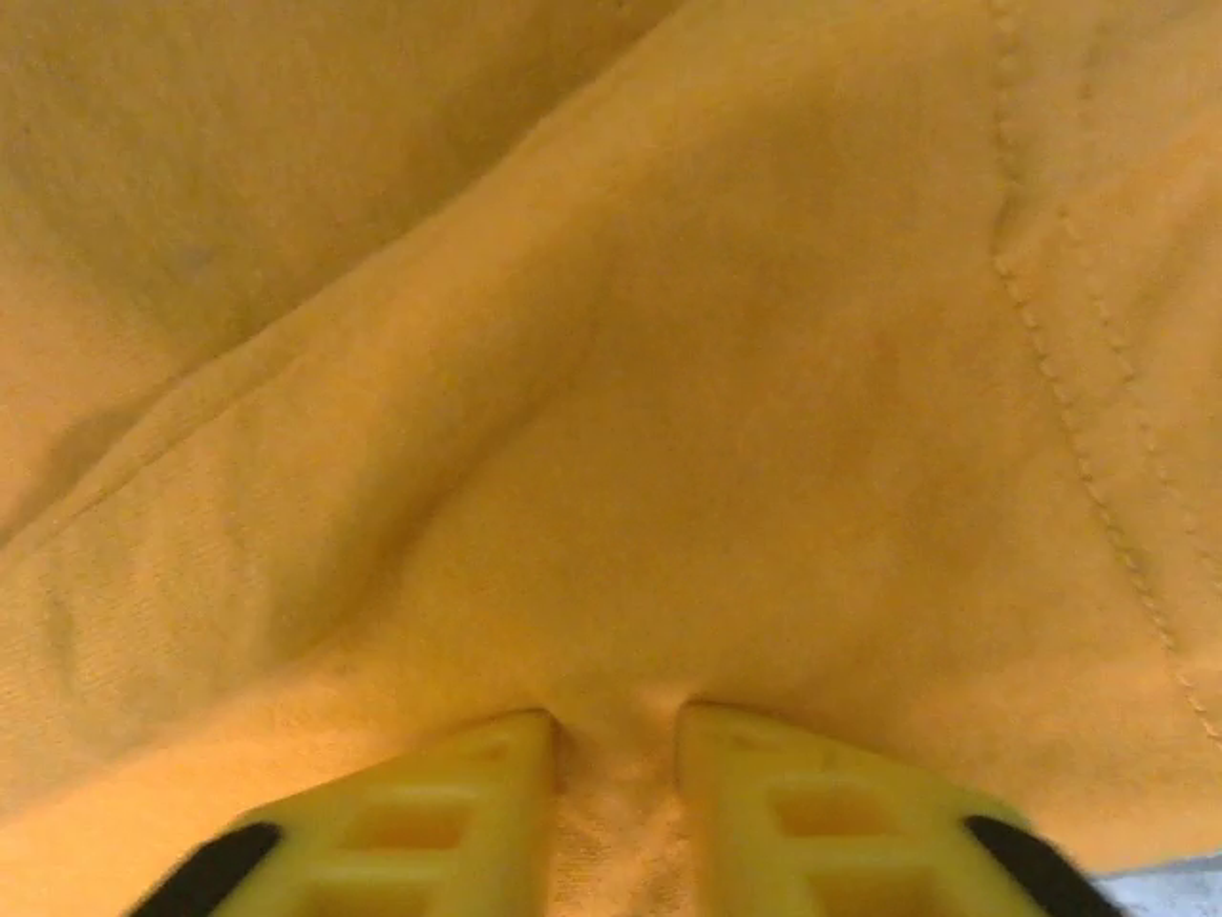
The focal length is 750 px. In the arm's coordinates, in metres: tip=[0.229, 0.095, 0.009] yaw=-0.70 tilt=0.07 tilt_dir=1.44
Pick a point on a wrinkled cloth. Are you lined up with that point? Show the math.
Wrinkled cloth: pixel (600, 363)
Spot straight below the gripper: (622, 741)
Error right in the image ≈ -0.002 m
Error up in the image ≈ 0.048 m
Image right, in the arm's axes = (cos(yaw), sin(yaw)) = (cos(-0.70), sin(-0.70)) = (0.765, -0.644)
Image up, in the arm's axes = (-sin(yaw), cos(yaw)) = (0.644, 0.765)
Move = error right × image right + error up × image up = -0.002 × (0.765, -0.644) + 0.048 × (0.644, 0.765) = (0.029, 0.038) m
Target = tip + move = (0.229, 0.095) + (0.029, 0.038) = (0.258, 0.133) m
Distance to move = √(0.029² + 0.038²) = 0.048 m
Lined up (within 0.02 m)? 0.048 ≥ 0.02, so no
